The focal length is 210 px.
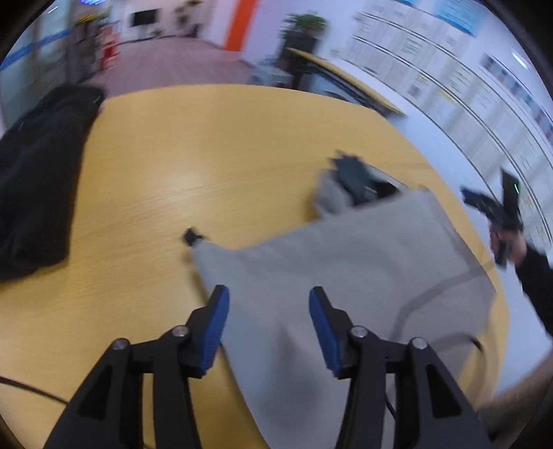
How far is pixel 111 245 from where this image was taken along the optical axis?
19.6 cm

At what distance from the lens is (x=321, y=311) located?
0.306 ft

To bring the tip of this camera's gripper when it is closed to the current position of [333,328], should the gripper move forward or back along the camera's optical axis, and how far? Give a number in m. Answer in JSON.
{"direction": "back", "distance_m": 0.050}

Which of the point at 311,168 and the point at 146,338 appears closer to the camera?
the point at 146,338

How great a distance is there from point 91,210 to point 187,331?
25.3 cm

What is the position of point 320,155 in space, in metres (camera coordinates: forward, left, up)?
(0.394, -0.102, 0.160)

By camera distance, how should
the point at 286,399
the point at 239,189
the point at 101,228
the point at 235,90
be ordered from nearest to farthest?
the point at 286,399 → the point at 101,228 → the point at 239,189 → the point at 235,90

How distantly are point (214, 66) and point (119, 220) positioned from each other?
3679mm

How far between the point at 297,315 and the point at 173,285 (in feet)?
0.42

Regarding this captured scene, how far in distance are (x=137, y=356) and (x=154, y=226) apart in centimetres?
19.3

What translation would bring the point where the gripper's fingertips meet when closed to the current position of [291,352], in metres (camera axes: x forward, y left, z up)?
(0.037, -0.020, -0.069)

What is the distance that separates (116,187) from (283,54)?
260.7 cm

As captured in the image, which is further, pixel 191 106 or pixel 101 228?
pixel 191 106

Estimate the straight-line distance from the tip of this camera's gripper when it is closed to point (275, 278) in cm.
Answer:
7.9

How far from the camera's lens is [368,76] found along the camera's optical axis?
4.598 feet

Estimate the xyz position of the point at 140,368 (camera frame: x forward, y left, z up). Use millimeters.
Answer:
(60, 51, -52)

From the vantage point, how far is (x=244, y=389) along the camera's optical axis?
0.14m

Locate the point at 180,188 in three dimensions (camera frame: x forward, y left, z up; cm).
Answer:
(26.3, 11.8, 6.3)

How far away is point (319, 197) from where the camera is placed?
10.74 inches

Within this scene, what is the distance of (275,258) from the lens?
0.721ft

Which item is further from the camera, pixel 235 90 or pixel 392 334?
pixel 235 90

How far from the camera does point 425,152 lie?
1.27m

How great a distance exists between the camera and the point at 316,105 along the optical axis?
0.55 m

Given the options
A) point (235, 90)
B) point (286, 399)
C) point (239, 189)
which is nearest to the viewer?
point (286, 399)

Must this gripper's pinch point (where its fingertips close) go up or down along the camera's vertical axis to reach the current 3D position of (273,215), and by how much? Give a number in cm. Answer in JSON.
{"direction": "up", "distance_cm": 6.2}

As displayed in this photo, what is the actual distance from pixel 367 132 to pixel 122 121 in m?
0.67

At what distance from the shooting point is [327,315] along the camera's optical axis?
8.9 centimetres
